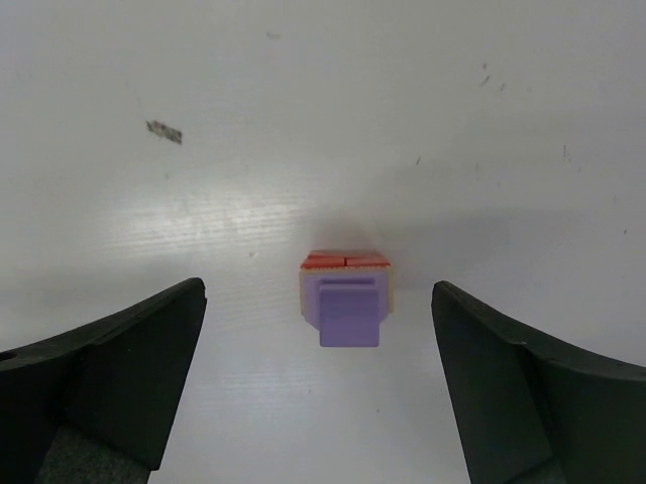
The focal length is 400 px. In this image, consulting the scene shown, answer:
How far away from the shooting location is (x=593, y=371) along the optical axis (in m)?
0.067

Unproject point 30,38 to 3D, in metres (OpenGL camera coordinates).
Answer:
(-0.243, 0.162, -0.316)

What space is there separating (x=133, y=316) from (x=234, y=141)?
0.237m

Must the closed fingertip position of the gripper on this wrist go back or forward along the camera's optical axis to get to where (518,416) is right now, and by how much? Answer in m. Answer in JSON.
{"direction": "back", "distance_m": 0.068}

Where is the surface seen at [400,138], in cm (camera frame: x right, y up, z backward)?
(5.4, 8.0, -31.5)

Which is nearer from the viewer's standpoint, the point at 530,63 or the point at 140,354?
the point at 140,354

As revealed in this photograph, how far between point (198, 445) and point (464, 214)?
0.299m

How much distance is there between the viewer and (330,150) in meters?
0.317

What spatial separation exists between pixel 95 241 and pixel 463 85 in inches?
12.86

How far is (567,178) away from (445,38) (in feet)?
0.485

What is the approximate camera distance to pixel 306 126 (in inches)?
12.45

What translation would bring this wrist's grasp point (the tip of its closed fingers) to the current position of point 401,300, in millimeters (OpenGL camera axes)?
(63, -32, -176)

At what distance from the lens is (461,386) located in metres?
0.117

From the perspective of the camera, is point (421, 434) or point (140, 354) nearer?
point (140, 354)

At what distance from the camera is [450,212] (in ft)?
1.045

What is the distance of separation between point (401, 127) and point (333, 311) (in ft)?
0.572

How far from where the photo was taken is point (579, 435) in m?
0.061

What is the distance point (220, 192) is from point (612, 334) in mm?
342

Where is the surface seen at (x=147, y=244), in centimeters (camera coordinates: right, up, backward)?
(-15.3, -0.5, -32.8)

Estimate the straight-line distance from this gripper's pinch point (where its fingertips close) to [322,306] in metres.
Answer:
0.061

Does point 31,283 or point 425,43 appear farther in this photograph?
point 31,283

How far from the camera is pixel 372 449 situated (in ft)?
1.104

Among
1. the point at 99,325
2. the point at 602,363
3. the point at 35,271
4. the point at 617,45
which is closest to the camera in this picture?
the point at 602,363

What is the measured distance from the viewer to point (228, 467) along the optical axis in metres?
0.341

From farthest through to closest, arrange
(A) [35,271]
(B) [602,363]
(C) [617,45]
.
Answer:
(A) [35,271] → (C) [617,45] → (B) [602,363]

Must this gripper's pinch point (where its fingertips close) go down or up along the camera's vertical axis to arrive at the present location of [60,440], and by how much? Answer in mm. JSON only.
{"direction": "down", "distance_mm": 18}

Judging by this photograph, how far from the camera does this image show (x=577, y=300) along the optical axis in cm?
32.2
